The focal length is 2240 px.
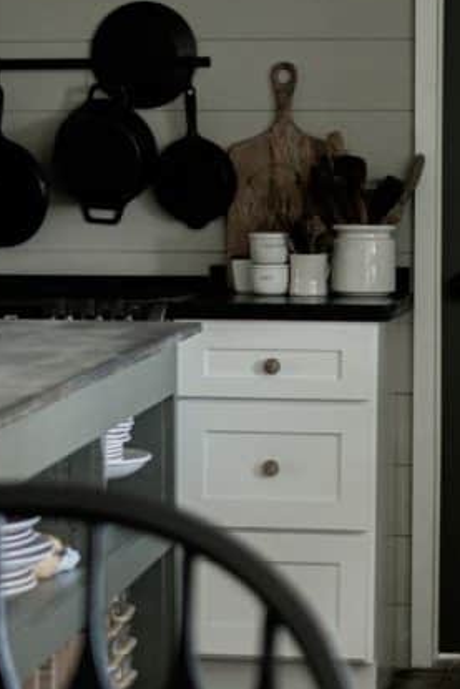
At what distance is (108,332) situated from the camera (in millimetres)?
3996

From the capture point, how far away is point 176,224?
18.0 feet

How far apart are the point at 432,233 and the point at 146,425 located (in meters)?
1.46

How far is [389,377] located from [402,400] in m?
0.06

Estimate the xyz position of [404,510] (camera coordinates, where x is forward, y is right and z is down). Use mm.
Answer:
(5398, 420, 400)

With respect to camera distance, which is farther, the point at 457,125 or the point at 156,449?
the point at 457,125

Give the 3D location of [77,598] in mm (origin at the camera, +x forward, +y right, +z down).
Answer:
(3254, -223, 371)

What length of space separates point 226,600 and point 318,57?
1324 mm

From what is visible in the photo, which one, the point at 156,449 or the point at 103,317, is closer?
the point at 156,449

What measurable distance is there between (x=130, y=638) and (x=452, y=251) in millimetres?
1686

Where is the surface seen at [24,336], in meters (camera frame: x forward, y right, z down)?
(3.90, -0.36, -0.01)

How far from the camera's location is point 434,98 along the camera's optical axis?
211 inches

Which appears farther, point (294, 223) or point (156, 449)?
point (294, 223)

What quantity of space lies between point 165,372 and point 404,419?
4.89ft

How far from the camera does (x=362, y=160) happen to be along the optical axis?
17.5 feet

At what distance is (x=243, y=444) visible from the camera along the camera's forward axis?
5.07m

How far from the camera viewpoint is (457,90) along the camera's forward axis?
536 cm

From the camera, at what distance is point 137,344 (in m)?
3.76

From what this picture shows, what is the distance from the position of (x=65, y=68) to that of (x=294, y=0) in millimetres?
587

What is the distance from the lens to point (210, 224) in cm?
549

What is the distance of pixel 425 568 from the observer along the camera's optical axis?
5389 mm
